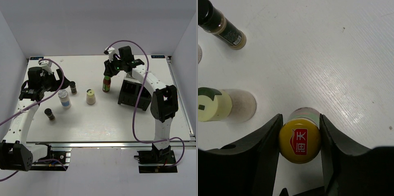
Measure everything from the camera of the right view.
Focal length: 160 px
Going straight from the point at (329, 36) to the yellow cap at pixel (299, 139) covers two hundred fifty-four millimetres.
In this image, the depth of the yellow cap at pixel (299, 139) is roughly one hundred fourteen millimetres.
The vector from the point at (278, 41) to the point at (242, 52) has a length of seventy-nine millimetres.
